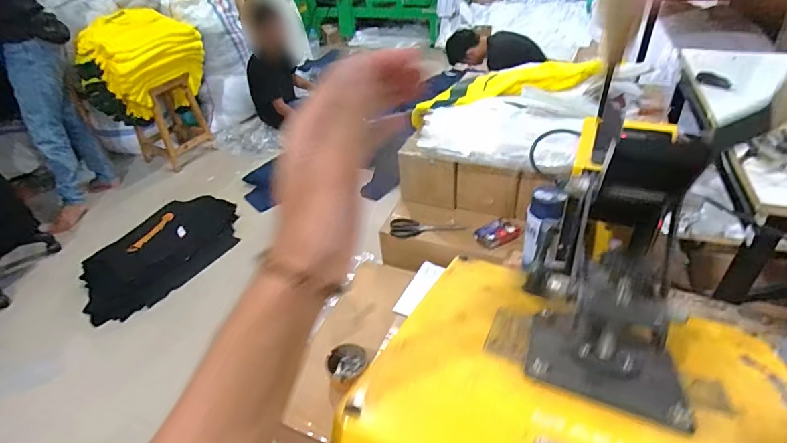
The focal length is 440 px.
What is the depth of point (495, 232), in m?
0.99
